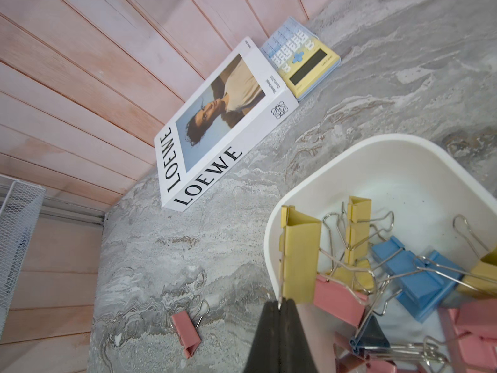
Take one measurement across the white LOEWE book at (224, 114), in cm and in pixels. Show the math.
Real span ≈ 26.1 cm
Edges: (158, 177), (274, 69)
Span in the image = sqrt((274 - 158)^2 + (177 - 69)^2) = 158 px
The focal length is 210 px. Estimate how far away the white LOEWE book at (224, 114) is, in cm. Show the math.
Depth = focal length * real span / span in the image = 210 * 26.1 / 158 = 34.7 cm
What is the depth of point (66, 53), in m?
0.34
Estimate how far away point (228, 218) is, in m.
0.32
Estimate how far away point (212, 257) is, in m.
0.31
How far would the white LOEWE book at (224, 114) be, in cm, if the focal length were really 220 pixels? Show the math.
Depth = focal length * real span / span in the image = 220 * 26.1 / 158 = 36.3 cm
